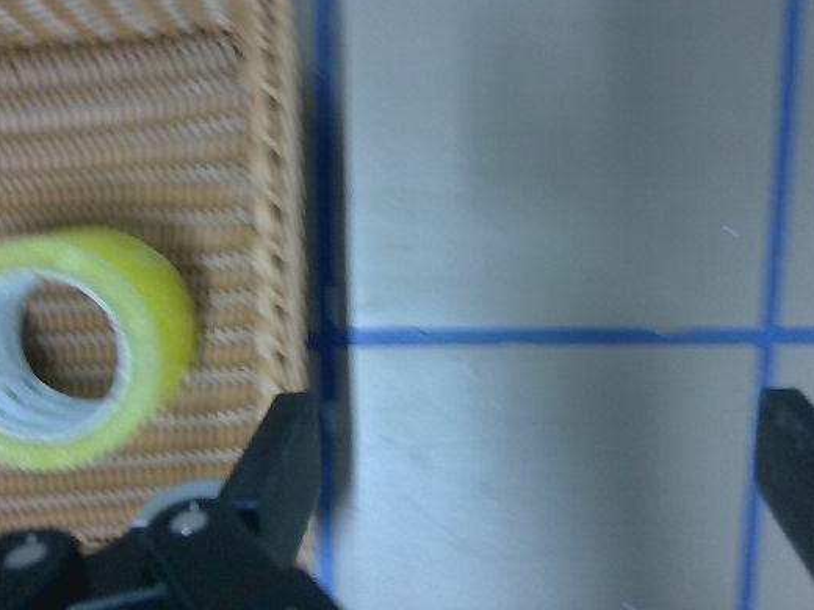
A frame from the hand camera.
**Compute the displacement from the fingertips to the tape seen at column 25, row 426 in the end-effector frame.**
9.0 in to the left; 3.5 in down; 6.5 in forward

